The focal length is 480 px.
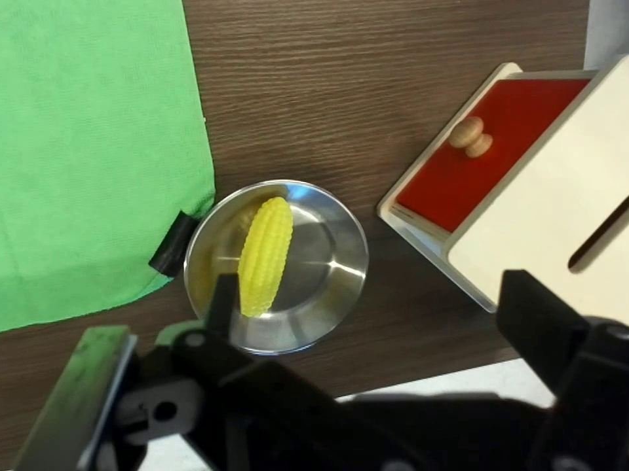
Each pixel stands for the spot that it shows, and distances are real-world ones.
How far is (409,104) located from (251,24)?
0.127m

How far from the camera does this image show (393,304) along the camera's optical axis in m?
0.412

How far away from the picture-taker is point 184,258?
354 millimetres

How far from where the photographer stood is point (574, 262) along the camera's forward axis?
304 millimetres

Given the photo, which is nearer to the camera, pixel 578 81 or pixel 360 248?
pixel 578 81

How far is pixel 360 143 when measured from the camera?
1.189 ft

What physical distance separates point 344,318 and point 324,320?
1.6 centimetres

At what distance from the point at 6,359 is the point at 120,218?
0.142 metres

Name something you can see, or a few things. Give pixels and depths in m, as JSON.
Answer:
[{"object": "round silver metal pan", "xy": [323, 262], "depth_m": 0.377}, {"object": "ridged yellow corn cob", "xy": [266, 251], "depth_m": 0.327}]

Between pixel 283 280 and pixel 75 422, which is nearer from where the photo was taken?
pixel 75 422

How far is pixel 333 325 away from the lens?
37.2cm

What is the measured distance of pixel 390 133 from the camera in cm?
36.5

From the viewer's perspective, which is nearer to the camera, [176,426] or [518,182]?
[176,426]

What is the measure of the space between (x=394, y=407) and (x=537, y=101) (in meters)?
0.267

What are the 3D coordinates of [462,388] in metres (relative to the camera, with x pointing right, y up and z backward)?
(0.139, -0.145, -0.459)

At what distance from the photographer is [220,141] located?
338 mm

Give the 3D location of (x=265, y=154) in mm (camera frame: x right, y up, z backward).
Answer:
(-36, 59, -348)

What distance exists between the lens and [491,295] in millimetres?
285
